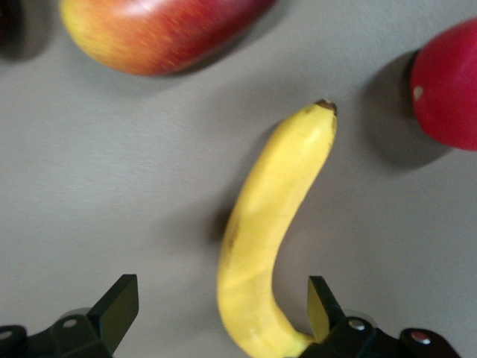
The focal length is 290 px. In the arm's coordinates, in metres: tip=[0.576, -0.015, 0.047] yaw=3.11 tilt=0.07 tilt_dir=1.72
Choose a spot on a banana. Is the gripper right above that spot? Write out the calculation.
Banana: pixel (276, 209)
Spot straight below the gripper: (224, 274)
Gap right in the picture ≈ 0.033 m
Gap up in the picture ≈ 0.043 m
Picture right, in the arm's axes = (cos(yaw), sin(yaw)) = (cos(3.11), sin(3.11)) = (-1.000, 0.032)
Picture up, in the arm's axes = (-sin(yaw), cos(yaw)) = (-0.032, -1.000)
Move = gap right × picture right + gap up × picture up = 0.033 × (-1.000, 0.032) + 0.043 × (-0.032, -1.000) = (-0.034, -0.042) m
Goal = tip + move = (0.576, -0.015) + (-0.034, -0.042) = (0.542, -0.057) m
Length of the move = √((-0.034)² + (-0.042)²) = 0.054 m
Lined up (within 0.02 m)? 0.054 ≥ 0.02, so no
